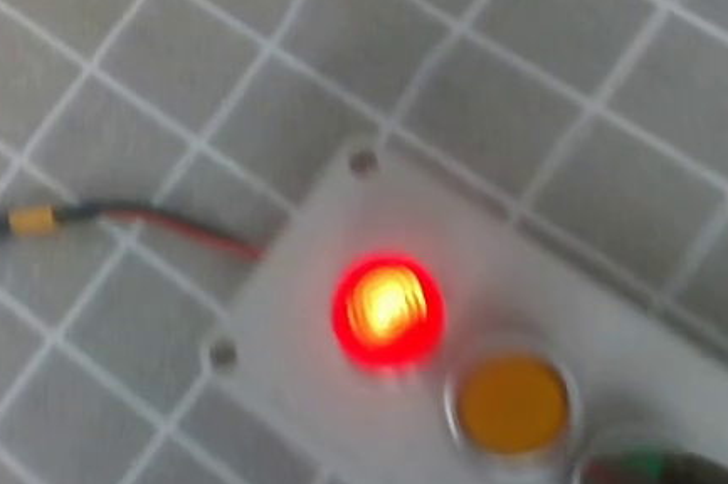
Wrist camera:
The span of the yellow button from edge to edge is 2.4 centimeters.
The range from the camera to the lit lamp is 23.3 centimeters.
